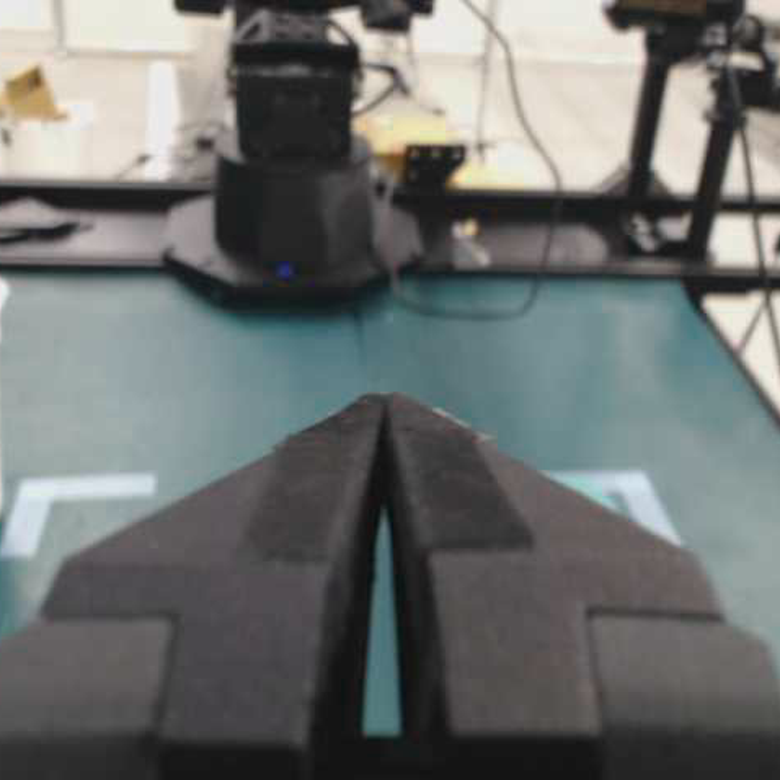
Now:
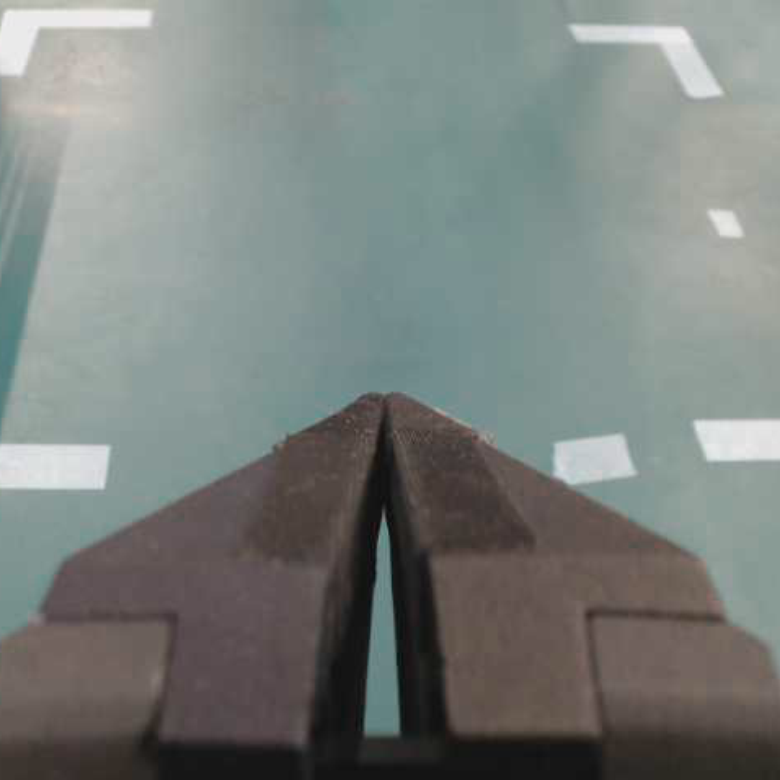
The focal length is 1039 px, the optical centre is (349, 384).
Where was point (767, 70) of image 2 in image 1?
[723, 517]
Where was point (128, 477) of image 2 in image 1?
out of view
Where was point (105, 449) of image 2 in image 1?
out of view
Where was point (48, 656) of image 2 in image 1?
on the gripper
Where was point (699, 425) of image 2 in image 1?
out of view
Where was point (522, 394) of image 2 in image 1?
out of view
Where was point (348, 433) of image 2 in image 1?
on the gripper
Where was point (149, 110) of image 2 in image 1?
hidden
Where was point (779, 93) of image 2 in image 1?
[735, 544]
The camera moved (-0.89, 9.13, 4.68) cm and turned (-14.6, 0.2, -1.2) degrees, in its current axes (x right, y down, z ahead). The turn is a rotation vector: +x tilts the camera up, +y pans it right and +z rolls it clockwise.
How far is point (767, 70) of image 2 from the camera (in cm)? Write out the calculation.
Match in image 1: (723, 517)
Lens distortion: small
Corrected for the turn = (723, 517) rotated by (14.6, -0.2, 1.2) degrees = (718, 259)
Parallax in y = 259 - 70 = 189 px
Pixels from centre = 259 - 384 = -125 px
Depth = (focal length × move down - pixels from centre × move ahead) / parallax = (1039 × 9.13 - (-125) × 4.68) / 189 = (9486.07 - (-585)) / 189 = 10071.07 / 189 = 53.3 cm
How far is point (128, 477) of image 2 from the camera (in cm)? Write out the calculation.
Match in image 1: out of view, so can't triangulate
Estimated depth ≈ 32.3 cm
